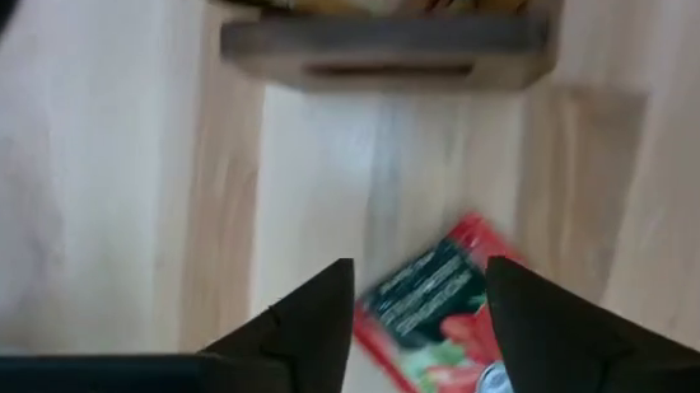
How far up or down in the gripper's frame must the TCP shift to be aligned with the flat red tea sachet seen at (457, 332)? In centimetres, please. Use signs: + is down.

3.8

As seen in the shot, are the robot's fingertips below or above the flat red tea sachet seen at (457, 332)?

above

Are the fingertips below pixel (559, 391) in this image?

no

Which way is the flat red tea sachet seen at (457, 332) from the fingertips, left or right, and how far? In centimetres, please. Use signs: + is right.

1.5

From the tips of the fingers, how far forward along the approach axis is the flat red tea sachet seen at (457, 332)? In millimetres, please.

27

